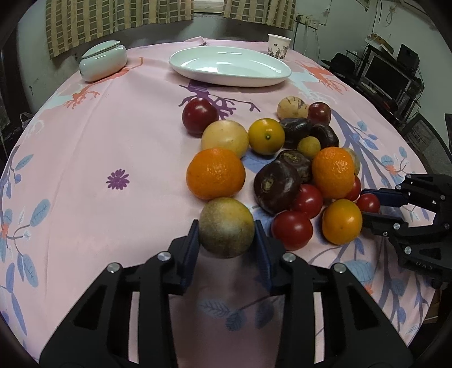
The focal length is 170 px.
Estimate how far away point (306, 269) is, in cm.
6.7
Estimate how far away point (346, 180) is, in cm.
11.6
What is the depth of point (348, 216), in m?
0.111
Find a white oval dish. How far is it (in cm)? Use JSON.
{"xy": [223, 65], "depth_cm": 33.3}
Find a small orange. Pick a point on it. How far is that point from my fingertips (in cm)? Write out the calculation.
Where the fingertips would meet: pixel (225, 225), depth ≈ 13.1 cm
Small orange: pixel (215, 173), depth ≈ 11.8 cm
Ahead = object depth − fingertip depth = 11.8 − 13.1 = -1.3 cm
Right of the fingertips ≈ -0.7 cm
Down from the fingertips ≈ -3.9 cm
Total distance = √(ahead² + right² + down²) = √((-1.3)² + (-0.7)² + (-3.9)²) = 4.2 cm
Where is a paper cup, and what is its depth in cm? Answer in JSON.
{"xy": [278, 44], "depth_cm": 37.4}
